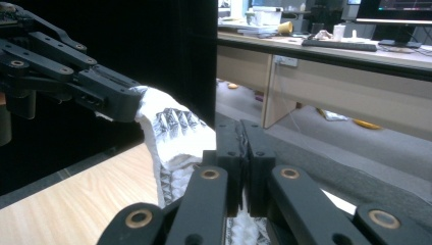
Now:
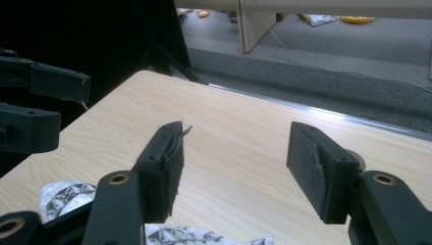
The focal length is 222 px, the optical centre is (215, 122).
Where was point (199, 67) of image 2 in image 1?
hidden
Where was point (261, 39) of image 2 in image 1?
[280, 119]
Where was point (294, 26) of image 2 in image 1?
[311, 116]
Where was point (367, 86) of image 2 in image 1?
[373, 186]
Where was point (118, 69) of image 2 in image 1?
hidden
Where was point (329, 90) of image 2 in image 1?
[336, 181]
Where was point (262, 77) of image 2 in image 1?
[275, 153]
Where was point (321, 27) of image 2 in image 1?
[335, 122]
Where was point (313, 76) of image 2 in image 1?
[323, 164]
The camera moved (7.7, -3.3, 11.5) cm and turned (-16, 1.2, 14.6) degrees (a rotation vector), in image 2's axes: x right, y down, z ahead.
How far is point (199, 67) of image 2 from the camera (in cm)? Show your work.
Same point in image 1: hidden, so can't triangulate
Depth ≈ 177.3 cm
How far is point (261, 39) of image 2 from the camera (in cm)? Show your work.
Same point in image 1: (280, 119)
Lens distortion: small
Corrected for the turn = (280, 119) rotated by (16, -1.2, -14.6) degrees = (267, 39)
Parallax in x = 267 - 261 = 6 px, too small to triangulate
Depth ≈ 186.3 cm
